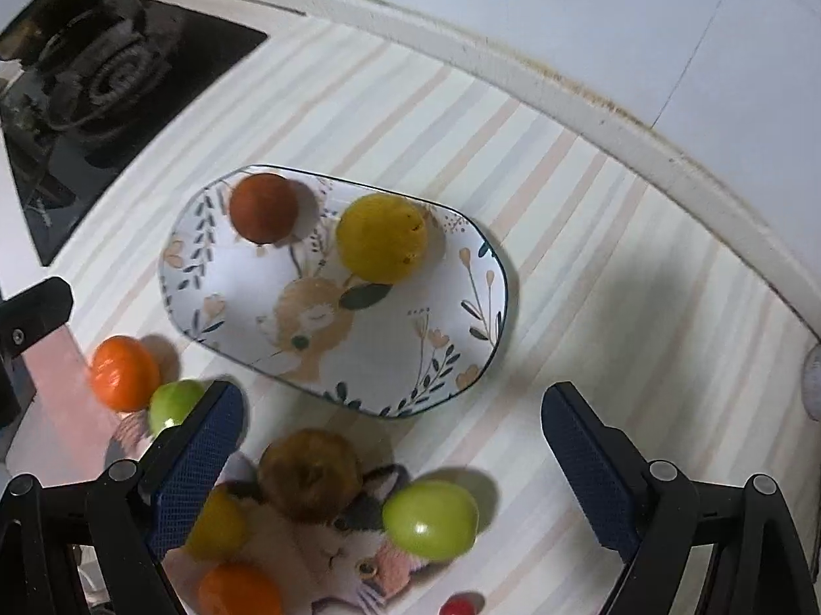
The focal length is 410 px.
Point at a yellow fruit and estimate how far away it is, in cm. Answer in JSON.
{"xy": [380, 239], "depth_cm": 25.3}
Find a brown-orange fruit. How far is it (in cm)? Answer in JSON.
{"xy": [264, 209], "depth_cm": 27.9}
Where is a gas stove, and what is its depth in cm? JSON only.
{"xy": [98, 77], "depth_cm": 43.1}
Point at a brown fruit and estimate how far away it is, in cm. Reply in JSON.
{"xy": [312, 474], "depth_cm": 21.5}
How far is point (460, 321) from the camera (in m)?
0.28
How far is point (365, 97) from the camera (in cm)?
37.9
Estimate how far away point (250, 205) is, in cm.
27.9
